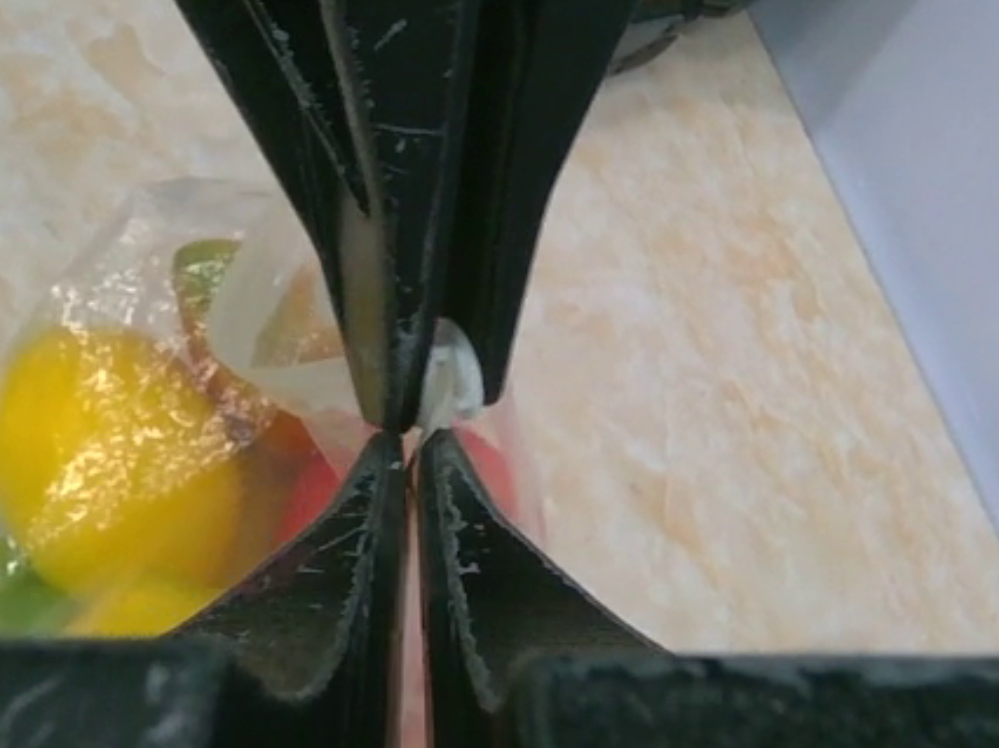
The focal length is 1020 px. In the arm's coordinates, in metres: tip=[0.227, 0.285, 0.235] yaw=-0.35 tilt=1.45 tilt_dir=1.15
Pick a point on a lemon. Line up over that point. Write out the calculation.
Lemon: at (113, 467)
Spot straight below the gripper: (59, 723)
Error right in the image ≈ -0.019 m (measured parallel to the ground, though from here the point appears right of the landing spot)
Error up in the image ≈ 0.040 m
Image right, in the arm's axes = (cos(yaw), sin(yaw)) = (cos(-0.35), sin(-0.35)) = (0.939, -0.343)
Image up, in the arm's axes = (-sin(yaw), cos(yaw)) = (0.343, 0.939)
Move = error right · image right + error up · image up = -0.019 · (0.939, -0.343) + 0.040 · (0.343, 0.939) = (-0.004, 0.044) m
Target = tip + move = (0.227, 0.285) + (-0.004, 0.044) = (0.223, 0.329) m
Distance to move = √((-0.004)² + 0.044²) = 0.044 m
Lined up already (within 0.02 m)? 0.044 ≥ 0.02, so no
